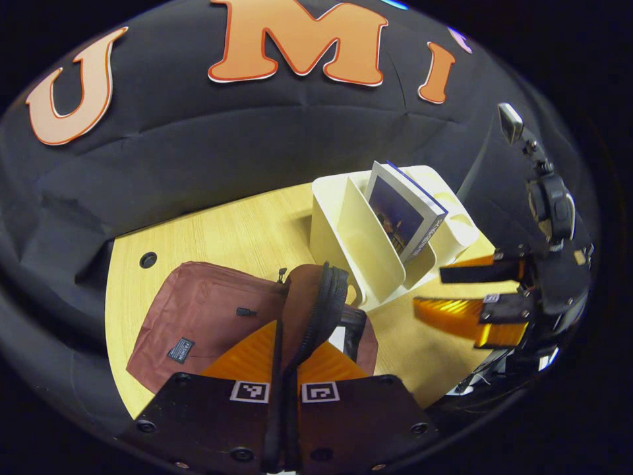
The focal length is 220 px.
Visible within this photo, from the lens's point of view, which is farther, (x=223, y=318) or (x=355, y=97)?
(x=355, y=97)

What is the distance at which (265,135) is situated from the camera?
1.294ft

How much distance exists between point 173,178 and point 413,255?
0.521 metres

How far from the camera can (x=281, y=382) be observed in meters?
0.071

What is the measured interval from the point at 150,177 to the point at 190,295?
1.007ft

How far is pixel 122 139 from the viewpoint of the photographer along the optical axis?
0.226 m

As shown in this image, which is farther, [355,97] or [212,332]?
[355,97]

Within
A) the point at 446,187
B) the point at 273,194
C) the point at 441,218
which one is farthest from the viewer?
the point at 273,194

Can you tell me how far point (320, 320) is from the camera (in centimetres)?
10.3

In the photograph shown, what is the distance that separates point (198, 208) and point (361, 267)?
454 mm

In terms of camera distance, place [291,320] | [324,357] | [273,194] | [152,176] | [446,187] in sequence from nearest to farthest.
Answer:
[324,357] < [291,320] < [152,176] < [446,187] < [273,194]

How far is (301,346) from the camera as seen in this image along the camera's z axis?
95 millimetres

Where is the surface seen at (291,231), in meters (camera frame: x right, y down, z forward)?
(-0.062, -0.016, 0.518)

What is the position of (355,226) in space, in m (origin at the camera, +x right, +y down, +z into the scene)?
(0.081, -0.026, 0.434)

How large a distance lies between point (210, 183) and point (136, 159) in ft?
0.652

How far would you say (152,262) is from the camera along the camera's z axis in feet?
1.320

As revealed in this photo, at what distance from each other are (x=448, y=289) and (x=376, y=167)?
375 millimetres

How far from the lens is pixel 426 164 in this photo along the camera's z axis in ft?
2.574

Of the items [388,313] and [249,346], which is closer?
[249,346]

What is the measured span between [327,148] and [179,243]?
1.562 ft

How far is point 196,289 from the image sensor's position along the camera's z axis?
32.2 cm

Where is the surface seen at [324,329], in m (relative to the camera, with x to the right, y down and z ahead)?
(0.006, 0.054, 0.101)

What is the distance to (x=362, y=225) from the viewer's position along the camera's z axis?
15.86 inches
